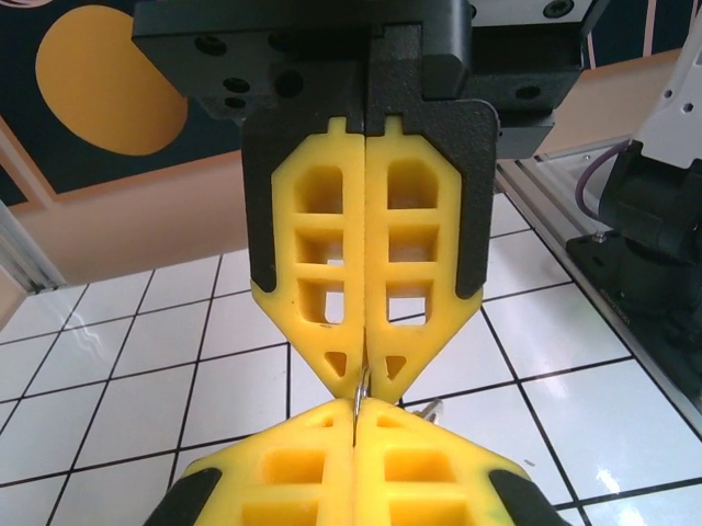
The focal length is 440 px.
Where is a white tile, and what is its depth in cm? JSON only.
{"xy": [618, 435], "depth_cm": 31.5}
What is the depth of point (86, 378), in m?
0.471
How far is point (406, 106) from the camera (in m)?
0.087
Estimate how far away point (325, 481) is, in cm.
6.1
